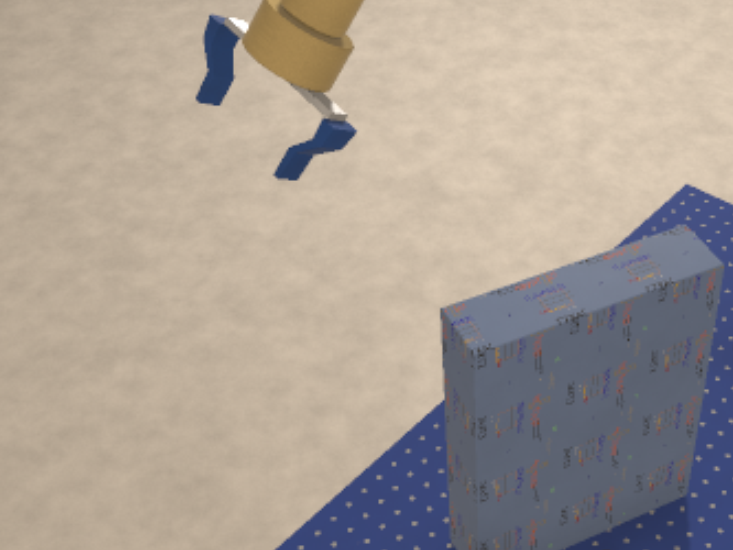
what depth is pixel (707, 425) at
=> 1096 millimetres
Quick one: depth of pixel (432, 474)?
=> 1081 millimetres
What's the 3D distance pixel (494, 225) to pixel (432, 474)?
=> 1594 millimetres
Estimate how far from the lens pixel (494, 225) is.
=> 2638 millimetres
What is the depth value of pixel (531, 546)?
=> 986 millimetres
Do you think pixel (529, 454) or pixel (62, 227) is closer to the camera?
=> pixel (529, 454)
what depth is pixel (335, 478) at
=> 2156 millimetres
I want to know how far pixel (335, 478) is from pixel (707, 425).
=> 1138 millimetres
